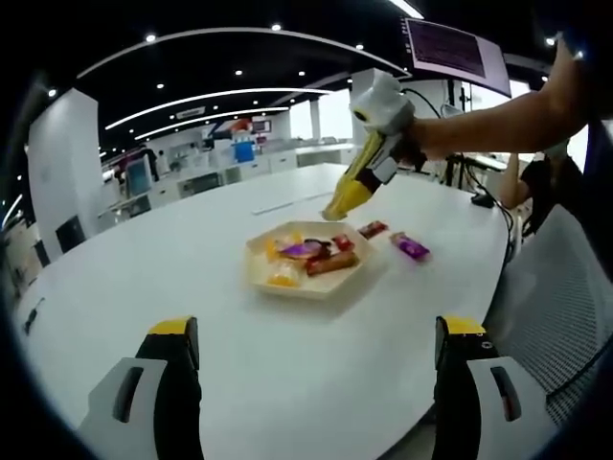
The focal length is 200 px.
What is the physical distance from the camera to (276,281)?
0.274 metres

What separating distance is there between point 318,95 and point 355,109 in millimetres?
6476

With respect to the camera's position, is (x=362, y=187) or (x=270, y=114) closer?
(x=362, y=187)

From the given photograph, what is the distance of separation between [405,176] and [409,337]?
888 mm

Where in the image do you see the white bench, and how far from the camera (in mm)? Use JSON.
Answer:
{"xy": [172, 259], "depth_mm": 381}

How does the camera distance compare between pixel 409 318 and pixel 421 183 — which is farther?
pixel 421 183

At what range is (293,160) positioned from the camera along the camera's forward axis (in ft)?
8.759

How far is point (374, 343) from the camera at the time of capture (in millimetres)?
193

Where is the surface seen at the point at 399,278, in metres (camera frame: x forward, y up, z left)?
(0.286, -0.070, -0.130)

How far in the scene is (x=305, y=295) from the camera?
25.1cm

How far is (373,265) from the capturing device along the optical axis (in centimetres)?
32.0

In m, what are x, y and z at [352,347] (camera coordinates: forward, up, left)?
(0.192, -0.124, -0.041)

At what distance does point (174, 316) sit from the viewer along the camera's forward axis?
0.758 ft

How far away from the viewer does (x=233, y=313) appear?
245 millimetres

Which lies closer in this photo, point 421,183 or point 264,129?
point 421,183

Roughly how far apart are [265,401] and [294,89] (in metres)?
6.242

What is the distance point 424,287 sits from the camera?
260 millimetres

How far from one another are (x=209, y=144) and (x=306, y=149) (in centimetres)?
412.4
